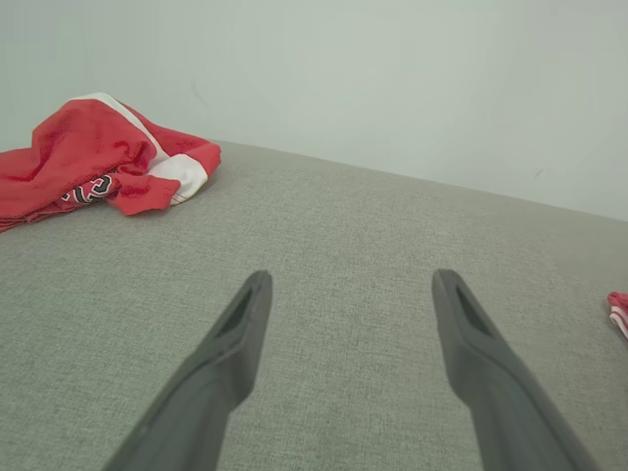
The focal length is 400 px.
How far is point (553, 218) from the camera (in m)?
0.464
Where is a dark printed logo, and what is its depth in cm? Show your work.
Position in the image: (92, 190)
Edges: (68, 202), (111, 182)
Apparent span = sqrt((111 - 68)**2 + (202 - 182)**2) = 47 px
Real span ~ 3.8 cm
Distance from the camera = focal length * real span / apparent span = 400 * 3.8 / 47 = 32.3 cm
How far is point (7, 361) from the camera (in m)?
0.208
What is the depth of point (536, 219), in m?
0.446
